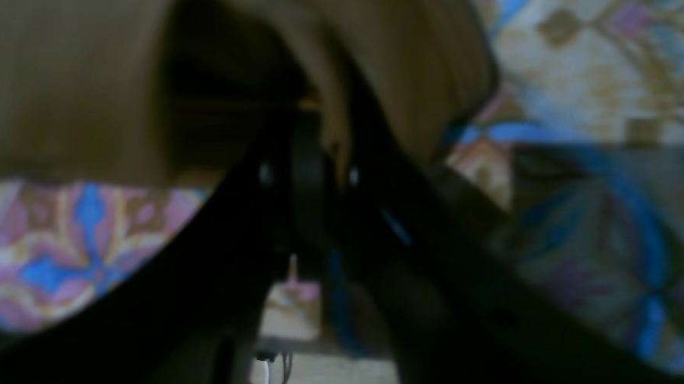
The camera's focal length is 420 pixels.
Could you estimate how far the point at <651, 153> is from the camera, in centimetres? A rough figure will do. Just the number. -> 11
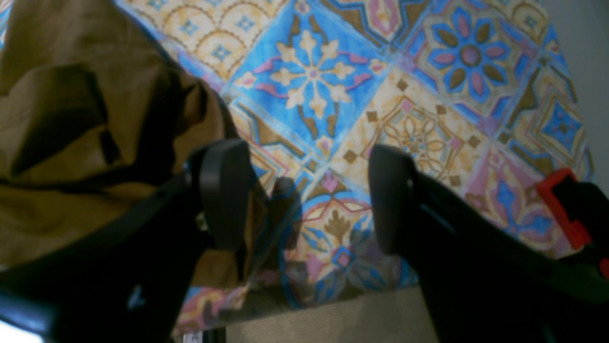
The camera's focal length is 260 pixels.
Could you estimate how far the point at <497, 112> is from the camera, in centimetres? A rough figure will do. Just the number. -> 20
